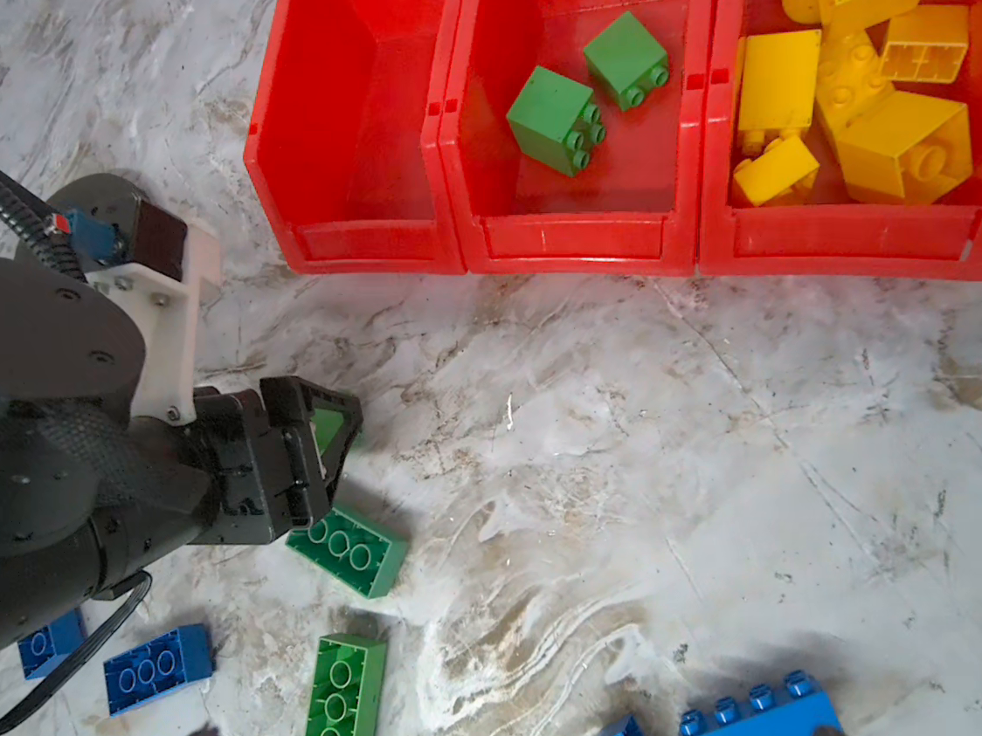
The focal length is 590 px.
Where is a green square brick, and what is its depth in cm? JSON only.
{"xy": [558, 131], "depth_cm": 31.2}
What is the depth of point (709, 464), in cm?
29.1
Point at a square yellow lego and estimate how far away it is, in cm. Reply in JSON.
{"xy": [902, 153], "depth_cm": 24.0}
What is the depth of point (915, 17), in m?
0.271
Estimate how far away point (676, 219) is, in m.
0.267
